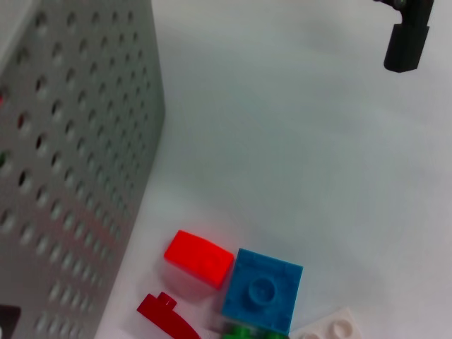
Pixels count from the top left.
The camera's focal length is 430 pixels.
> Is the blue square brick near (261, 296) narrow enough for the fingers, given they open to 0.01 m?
No
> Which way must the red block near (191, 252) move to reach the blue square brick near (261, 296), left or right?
Right
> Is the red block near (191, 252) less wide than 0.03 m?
Yes
